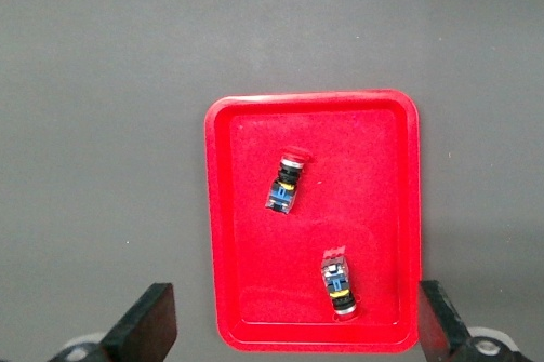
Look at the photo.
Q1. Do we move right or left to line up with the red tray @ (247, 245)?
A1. left

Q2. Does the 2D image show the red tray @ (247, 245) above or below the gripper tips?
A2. above

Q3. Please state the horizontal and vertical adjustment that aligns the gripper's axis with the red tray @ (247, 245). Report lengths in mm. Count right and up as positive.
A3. (-94, -99)

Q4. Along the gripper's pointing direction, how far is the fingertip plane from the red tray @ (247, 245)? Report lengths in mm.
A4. 391

